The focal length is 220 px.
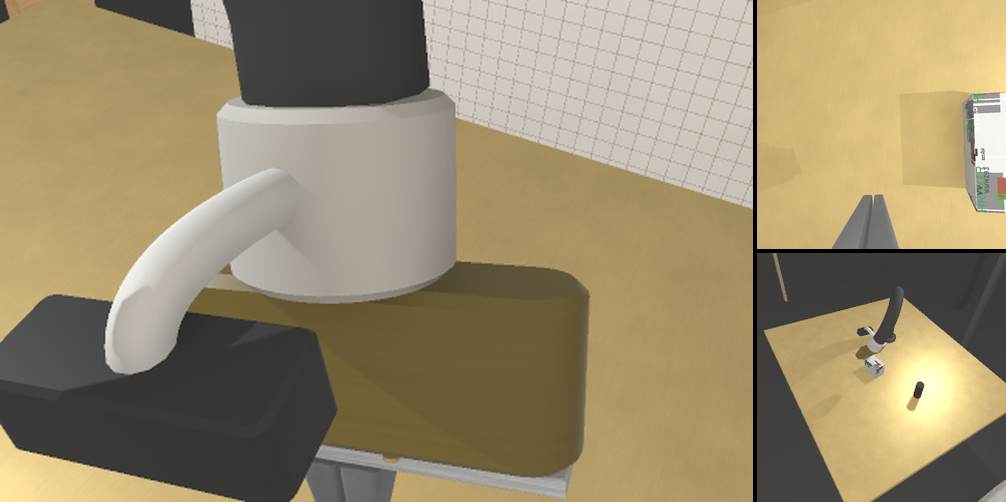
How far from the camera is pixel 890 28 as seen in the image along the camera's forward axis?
253 millimetres

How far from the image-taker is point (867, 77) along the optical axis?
26.0 centimetres

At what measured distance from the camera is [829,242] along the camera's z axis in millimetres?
270

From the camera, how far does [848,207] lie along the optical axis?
0.26 metres

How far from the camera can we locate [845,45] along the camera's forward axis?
0.877ft

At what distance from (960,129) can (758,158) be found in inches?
10.25

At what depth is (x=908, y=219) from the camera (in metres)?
0.25

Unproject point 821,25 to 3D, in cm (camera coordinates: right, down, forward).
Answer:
(-7.5, -12.3, 27.6)

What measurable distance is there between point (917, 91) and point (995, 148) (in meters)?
0.11

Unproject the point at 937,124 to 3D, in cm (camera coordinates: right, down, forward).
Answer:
(6.2, 0.0, 23.9)

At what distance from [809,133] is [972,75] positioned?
0.20 metres

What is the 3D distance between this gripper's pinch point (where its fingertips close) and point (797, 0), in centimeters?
28.4

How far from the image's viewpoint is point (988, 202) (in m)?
0.16

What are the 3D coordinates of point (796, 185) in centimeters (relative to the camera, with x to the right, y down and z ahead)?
(-10.8, 7.8, 28.2)

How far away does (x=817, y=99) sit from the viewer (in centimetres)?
27.6

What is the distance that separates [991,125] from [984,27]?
0.12 metres

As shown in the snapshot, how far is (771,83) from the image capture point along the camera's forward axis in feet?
0.96

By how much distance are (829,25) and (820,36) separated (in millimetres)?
17

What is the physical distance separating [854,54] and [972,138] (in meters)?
0.17
